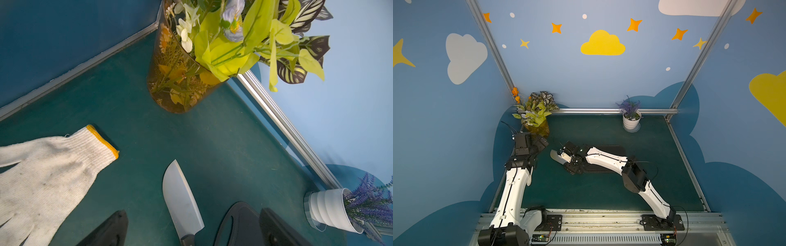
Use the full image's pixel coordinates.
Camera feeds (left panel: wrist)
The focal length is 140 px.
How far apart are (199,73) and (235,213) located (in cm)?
32.7

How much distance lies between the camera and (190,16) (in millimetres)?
202

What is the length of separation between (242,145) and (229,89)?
182 millimetres

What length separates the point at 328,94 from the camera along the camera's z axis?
379 millimetres

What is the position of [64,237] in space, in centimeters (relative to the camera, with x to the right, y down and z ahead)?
(-19.0, 14.7, 20.1)

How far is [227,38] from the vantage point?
7.36 inches

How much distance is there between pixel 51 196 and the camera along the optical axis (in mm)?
200

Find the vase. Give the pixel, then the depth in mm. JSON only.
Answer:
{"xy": [176, 85], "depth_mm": 277}

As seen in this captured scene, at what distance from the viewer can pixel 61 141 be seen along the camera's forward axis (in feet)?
0.728

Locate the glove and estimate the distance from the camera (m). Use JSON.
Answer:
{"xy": [42, 174], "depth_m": 0.201}

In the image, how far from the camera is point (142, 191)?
26.5cm

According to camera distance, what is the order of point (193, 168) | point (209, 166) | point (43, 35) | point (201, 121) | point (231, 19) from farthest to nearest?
point (201, 121), point (209, 166), point (193, 168), point (43, 35), point (231, 19)

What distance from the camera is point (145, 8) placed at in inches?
13.29

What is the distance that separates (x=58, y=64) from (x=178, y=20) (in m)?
0.233

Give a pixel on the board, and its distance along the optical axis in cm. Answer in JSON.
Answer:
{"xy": [240, 225], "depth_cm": 35.1}

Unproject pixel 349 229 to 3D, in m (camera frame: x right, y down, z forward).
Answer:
(0.479, 0.283, 0.420)

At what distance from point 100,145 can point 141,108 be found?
106 mm

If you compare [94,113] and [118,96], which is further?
[118,96]

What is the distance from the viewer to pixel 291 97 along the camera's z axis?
17.00 inches

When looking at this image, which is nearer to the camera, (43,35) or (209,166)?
(43,35)
